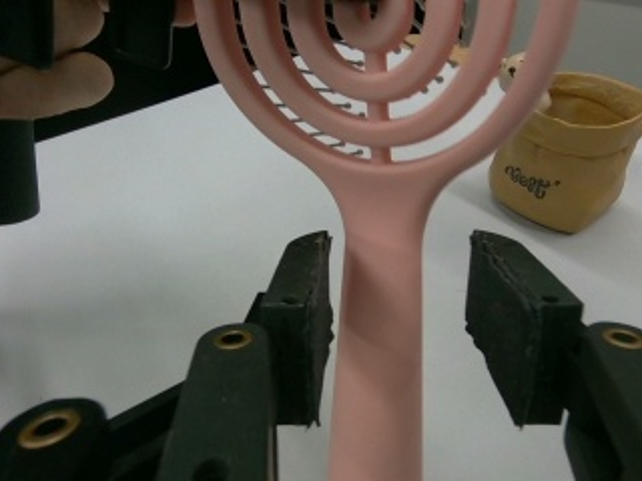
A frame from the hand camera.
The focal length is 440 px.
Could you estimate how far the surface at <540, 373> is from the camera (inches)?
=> 2.8 inches
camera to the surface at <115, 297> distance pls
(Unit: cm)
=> 29.5 centimetres
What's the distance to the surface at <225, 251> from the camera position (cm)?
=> 31.3 centimetres
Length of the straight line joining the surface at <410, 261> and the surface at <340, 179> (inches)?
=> 0.9 inches
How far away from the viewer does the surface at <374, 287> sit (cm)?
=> 9.5 centimetres
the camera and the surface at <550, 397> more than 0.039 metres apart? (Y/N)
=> Y
